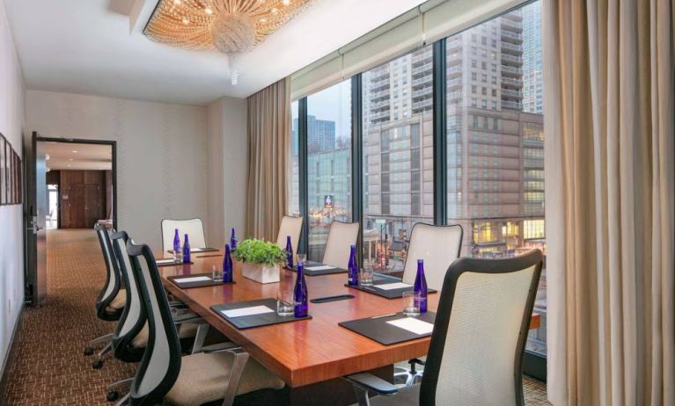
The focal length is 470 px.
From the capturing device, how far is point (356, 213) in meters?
4.74

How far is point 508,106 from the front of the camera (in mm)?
3285

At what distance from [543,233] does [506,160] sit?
0.58 meters

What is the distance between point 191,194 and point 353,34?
3.96m

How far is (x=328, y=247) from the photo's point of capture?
3.82 metres

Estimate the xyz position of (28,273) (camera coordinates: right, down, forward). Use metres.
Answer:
(-3.43, 0.79, 5.21)

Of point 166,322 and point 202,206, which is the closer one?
point 166,322

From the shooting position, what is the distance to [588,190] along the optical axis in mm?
2480

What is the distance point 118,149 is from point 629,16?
6.09 metres

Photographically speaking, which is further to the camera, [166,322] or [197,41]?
[197,41]

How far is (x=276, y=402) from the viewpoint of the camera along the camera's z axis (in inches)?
88.4

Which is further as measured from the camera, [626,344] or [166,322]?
[626,344]

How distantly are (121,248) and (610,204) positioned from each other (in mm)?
2409

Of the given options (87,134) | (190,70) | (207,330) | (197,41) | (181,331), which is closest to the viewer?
(207,330)

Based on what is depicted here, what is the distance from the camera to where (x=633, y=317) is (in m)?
2.18

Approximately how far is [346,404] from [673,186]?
177cm

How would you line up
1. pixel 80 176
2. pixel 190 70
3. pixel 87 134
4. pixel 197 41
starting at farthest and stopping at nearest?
pixel 80 176 > pixel 87 134 > pixel 190 70 > pixel 197 41

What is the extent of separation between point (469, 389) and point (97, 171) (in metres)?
21.7

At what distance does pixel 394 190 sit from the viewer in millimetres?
4277

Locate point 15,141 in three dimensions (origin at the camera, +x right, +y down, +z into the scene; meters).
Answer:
(-2.98, -0.57, 4.34)

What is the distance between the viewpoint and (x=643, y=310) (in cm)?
221

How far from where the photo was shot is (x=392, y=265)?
4.37 metres

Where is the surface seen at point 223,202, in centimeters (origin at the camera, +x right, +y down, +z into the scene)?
(-157, -1, 643)
